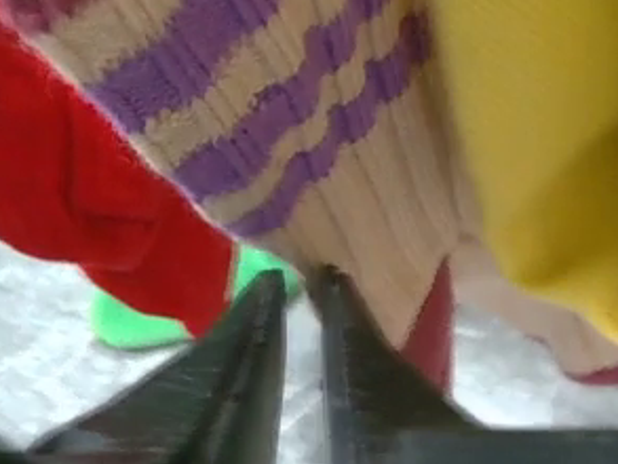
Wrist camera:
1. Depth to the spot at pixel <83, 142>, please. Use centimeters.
~20.2 centimeters
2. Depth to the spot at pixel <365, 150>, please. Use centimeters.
~13.1 centimeters
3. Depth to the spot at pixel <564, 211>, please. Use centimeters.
~13.4 centimeters
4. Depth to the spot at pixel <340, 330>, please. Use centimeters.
~11.3 centimeters
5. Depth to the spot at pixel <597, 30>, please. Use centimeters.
~10.6 centimeters
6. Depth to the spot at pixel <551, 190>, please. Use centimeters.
~13.0 centimeters
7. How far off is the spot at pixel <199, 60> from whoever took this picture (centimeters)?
~10.1 centimeters
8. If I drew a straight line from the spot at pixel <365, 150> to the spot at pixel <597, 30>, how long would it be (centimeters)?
~4.0 centimeters
